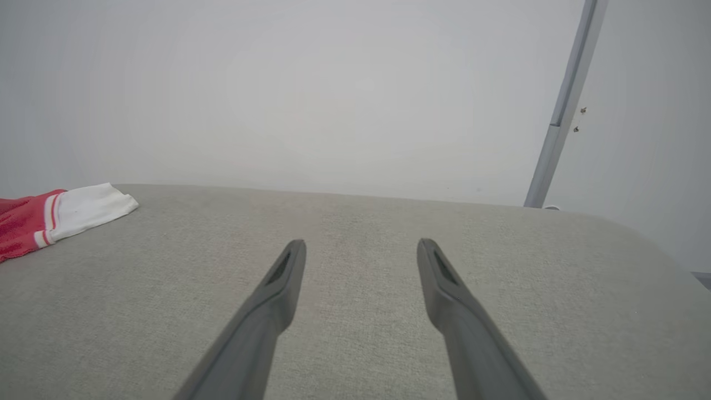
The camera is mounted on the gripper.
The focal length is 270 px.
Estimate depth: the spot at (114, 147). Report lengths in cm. 70.0
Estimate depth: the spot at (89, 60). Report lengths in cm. 60.6
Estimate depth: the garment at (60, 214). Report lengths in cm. 40.2
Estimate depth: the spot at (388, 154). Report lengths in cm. 60.2
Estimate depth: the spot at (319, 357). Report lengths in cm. 22.1
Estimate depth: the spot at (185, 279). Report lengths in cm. 30.0
